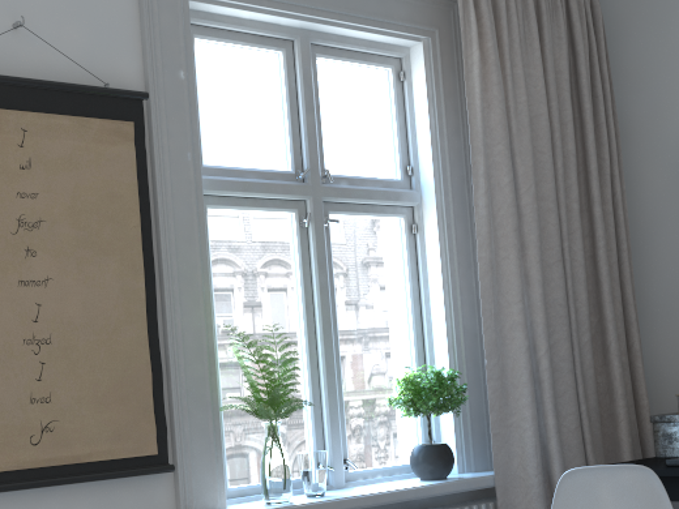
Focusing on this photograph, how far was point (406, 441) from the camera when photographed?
422 cm

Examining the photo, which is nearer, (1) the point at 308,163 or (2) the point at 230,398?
(2) the point at 230,398

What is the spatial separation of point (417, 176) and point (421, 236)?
0.22 m

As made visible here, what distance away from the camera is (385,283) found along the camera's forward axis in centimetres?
426

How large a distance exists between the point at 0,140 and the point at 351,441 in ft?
5.38

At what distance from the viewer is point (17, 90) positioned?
126 inches

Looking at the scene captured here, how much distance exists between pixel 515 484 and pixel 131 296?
1587mm

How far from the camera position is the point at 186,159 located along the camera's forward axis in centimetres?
358

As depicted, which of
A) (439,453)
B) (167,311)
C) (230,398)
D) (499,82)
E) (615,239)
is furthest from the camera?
(615,239)

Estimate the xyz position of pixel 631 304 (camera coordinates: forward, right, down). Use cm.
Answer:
(455, 113, 20)

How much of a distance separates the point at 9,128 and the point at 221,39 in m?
0.95

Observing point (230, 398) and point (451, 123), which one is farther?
point (451, 123)

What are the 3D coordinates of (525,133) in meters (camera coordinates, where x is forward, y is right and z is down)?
(4.28, 0.67, -0.43)

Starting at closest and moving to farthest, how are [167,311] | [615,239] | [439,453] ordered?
[167,311], [439,453], [615,239]

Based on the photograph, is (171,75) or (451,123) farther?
(451,123)

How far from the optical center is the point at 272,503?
11.5ft

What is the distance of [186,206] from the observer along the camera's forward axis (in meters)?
3.55

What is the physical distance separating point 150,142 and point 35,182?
1.43ft

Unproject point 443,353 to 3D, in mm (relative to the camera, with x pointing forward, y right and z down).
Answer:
(4265, 380, 363)

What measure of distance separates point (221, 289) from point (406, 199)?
89 centimetres

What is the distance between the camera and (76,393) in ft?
10.5

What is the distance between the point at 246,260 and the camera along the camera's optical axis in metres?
3.85

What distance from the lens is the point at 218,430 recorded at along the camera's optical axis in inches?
138
